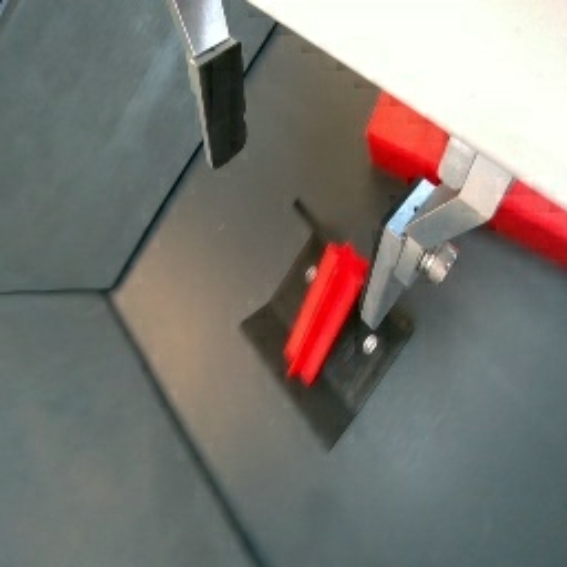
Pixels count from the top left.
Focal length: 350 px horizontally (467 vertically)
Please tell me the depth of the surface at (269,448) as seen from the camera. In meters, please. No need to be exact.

0.35 meters

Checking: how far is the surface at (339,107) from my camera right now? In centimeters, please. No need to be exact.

36 centimeters

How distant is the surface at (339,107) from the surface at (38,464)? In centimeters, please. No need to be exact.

41 centimeters

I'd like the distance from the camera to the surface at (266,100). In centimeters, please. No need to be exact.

40 centimeters

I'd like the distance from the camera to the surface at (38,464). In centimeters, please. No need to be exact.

33 centimeters

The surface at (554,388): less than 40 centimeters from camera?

yes

